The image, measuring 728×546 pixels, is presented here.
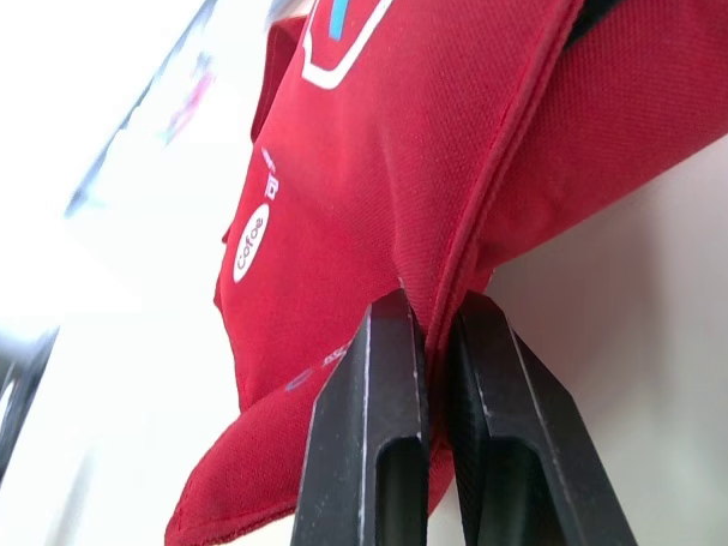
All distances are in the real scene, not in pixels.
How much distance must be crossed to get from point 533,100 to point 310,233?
9.5 centimetres

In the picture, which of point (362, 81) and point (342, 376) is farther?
point (362, 81)

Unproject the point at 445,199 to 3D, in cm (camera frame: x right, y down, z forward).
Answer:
(1.4, -1.2, 7.7)

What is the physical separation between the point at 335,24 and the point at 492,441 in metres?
0.144

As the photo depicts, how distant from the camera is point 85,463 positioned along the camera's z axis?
407 millimetres

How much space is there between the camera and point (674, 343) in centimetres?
10.9

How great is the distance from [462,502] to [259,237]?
14.9 centimetres

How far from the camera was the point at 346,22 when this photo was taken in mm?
146

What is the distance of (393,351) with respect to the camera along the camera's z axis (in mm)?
68

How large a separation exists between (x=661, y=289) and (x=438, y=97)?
0.261ft

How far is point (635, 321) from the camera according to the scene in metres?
0.118

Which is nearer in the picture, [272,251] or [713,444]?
[713,444]

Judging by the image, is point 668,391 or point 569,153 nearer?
point 569,153

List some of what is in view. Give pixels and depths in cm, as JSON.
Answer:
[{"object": "red fabric", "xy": [385, 169], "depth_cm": 10.5}]

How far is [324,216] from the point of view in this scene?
0.457 feet

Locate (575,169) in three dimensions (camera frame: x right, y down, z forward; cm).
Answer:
(3.5, -1.7, 7.7)

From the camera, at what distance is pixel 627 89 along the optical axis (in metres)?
0.070

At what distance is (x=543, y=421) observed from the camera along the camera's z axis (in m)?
0.060
